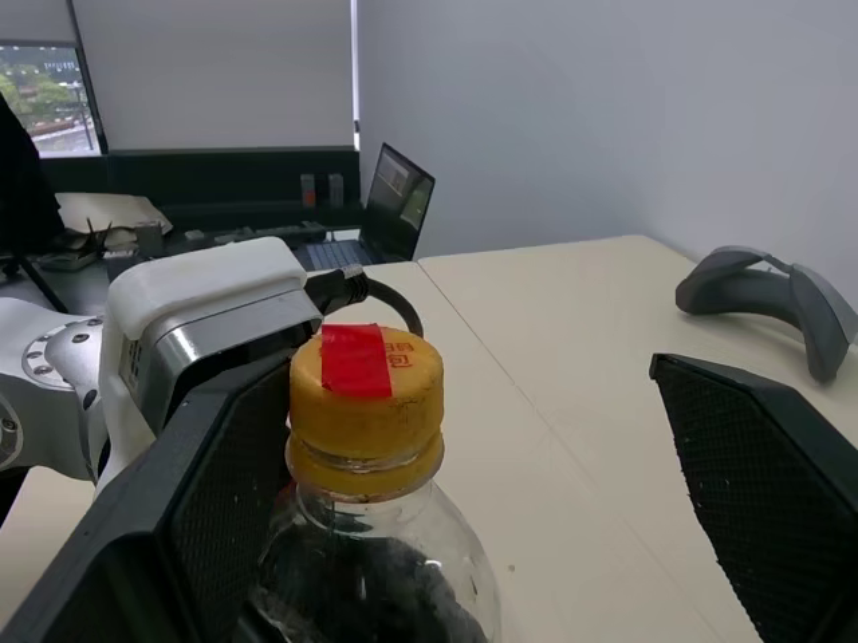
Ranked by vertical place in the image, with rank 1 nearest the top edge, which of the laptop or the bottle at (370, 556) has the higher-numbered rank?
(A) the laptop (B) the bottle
B
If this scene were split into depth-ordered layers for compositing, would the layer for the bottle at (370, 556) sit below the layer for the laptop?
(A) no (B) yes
A
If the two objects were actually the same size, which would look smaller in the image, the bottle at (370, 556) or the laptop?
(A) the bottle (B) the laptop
B
